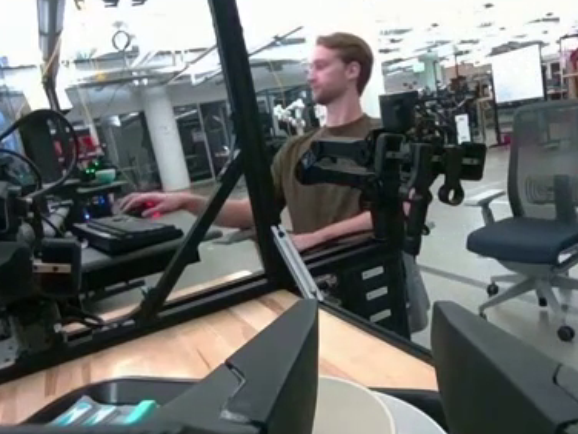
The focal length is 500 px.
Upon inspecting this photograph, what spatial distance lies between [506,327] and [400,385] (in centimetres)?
187.5

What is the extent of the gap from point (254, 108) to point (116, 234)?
47.1 centimetres

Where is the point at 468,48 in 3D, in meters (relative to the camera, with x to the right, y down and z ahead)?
(1.767, -1.656, 4.808)

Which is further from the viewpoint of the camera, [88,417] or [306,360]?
[88,417]

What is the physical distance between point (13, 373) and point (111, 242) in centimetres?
37.8

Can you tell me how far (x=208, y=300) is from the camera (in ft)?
2.541

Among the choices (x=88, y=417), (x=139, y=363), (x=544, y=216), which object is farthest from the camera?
(x=544, y=216)

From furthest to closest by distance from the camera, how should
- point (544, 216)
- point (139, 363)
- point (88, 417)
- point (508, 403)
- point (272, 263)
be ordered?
point (544, 216)
point (272, 263)
point (139, 363)
point (88, 417)
point (508, 403)

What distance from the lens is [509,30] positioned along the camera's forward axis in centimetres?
473.1

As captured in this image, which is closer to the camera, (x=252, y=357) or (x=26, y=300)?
(x=252, y=357)

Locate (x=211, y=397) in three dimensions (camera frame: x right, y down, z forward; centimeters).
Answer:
(-1.0, 2.3, 6.4)

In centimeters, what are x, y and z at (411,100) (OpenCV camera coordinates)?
(18.9, -17.8, 75.8)

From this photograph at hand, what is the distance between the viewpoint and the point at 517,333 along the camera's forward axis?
2023 millimetres

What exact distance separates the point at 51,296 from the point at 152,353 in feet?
0.478

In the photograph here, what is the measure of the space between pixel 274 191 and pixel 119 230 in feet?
1.475

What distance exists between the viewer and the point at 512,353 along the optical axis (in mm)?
74

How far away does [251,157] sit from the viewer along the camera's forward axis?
2.468 ft

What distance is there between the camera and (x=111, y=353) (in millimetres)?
689

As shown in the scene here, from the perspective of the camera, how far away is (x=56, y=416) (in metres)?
0.523

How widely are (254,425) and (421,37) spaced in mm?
5228

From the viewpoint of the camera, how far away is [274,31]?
14.732 ft

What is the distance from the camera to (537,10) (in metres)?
4.648

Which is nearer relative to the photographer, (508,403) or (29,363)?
(508,403)
